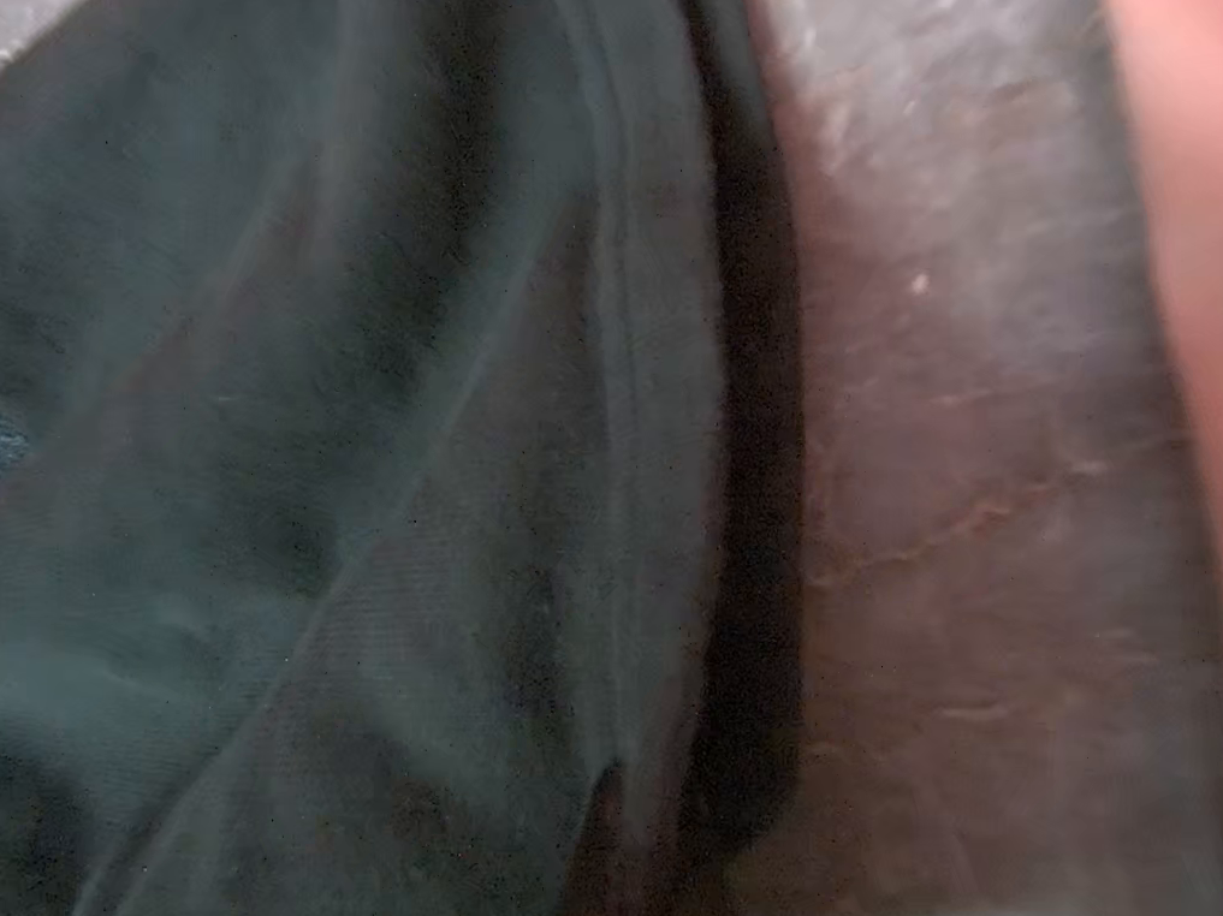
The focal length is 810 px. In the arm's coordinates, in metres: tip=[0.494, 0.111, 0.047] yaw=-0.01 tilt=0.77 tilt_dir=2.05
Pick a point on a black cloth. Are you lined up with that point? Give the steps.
Black cloth: at (101, 625)
Where the gripper would land if it went straight down: (694, 763)
Gap right in the image ≈ -0.098 m
Gap up in the image ≈ 0.017 m
Image right, in the arm's axes = (cos(yaw), sin(yaw)) = (cos(-0.01), sin(-0.01)) = (1.000, -0.010)
Image up, in the arm's axes = (-sin(yaw), cos(yaw)) = (0.010, 1.000)
Move = gap right * image right + gap up * image up = -0.098 * (1.000, -0.010) + 0.017 * (0.010, 1.000) = (-0.098, 0.018) m
New position = tip + move = (0.494, 0.111) + (-0.098, 0.018) = (0.396, 0.129) m
Length of the move = sqrt((-0.098)^2 + 0.018^2) = 0.100 m
Lined up (within 0.02 m)? 0.100 >= 0.02, so no
